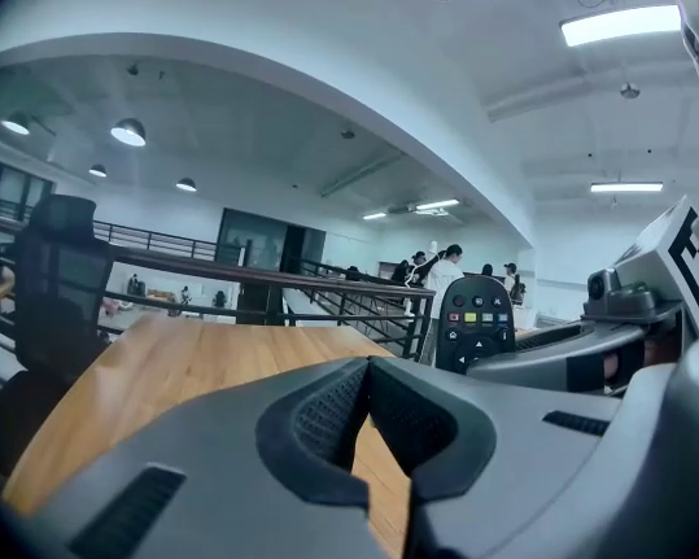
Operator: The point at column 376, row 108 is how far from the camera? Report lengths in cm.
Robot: 106.9 cm
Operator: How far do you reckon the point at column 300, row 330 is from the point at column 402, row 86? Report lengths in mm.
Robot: 2016 mm
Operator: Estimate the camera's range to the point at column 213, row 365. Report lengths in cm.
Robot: 52.2 cm
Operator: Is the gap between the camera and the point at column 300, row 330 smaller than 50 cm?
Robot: no
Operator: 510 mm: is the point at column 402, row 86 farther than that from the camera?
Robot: yes
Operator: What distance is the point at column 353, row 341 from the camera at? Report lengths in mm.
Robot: 954 mm
